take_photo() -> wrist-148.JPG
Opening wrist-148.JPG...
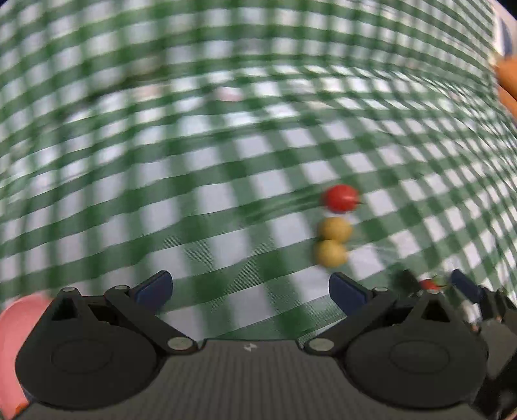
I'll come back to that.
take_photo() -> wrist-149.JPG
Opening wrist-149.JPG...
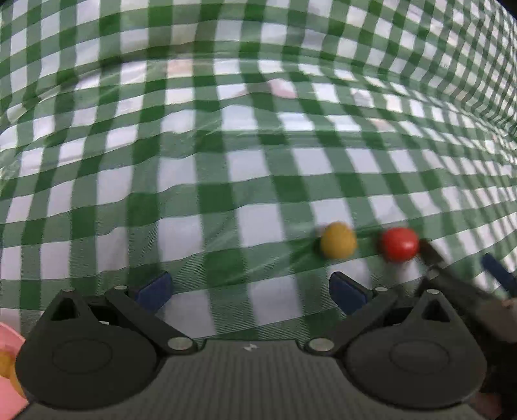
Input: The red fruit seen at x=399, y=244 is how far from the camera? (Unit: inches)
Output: Looks like 6.8 inches.
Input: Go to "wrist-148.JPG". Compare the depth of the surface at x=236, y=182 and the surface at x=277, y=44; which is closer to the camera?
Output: The surface at x=236, y=182, by the look of it.
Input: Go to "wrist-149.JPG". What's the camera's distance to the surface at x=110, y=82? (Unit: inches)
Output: Roughly 9.0 inches.
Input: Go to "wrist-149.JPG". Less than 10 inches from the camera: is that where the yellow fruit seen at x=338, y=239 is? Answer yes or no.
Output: Yes
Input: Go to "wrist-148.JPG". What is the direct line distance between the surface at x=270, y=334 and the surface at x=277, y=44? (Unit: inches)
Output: That's roughly 17.2 inches.
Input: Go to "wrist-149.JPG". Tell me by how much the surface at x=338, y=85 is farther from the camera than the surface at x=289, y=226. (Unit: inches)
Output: Something like 4.2 inches.
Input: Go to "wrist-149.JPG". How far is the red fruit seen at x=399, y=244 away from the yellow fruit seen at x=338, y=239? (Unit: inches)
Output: I get 2.4 inches.
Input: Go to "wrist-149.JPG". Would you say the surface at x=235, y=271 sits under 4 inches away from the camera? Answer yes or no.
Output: No
